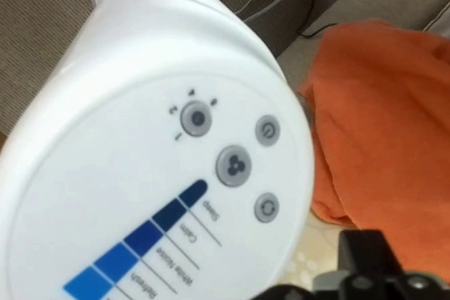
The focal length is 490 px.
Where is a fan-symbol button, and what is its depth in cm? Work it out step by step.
Position in the image: (234, 165)
Opposite edges: (233, 145), (233, 186)
Apparent span = 186 - 145 = 41 px
True span: about 1.6 cm
Depth = focal length * true span / apparent span = 490 * 1.6 / 41 = 19.1 cm
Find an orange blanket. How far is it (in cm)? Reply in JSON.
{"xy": [438, 147], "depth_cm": 52.3}
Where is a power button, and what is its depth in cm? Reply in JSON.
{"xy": [268, 129], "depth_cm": 19.6}
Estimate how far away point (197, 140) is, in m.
0.180
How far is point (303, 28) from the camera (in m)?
1.081
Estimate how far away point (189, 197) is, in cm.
18.2
